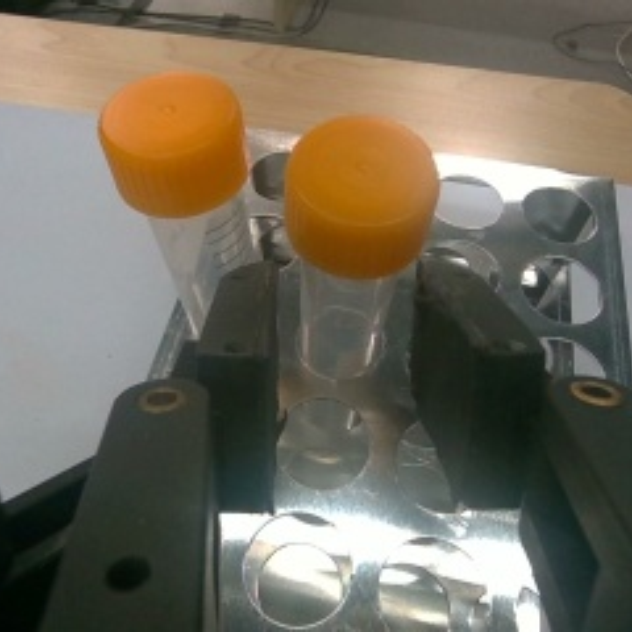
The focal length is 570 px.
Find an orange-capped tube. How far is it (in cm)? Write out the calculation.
Pixel: (172, 119)
Endpoints: (153, 77), (223, 273)
Span in pixels = √((223 - 153)² + (273 - 77)²) = 208 px
Real span ≈ 3.1 cm
Depth = focal length × real span / span in pixels = 570 × 3.1 / 208 = 8.5 cm
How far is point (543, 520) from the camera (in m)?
0.073
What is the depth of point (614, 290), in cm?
13.4
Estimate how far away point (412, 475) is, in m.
0.102
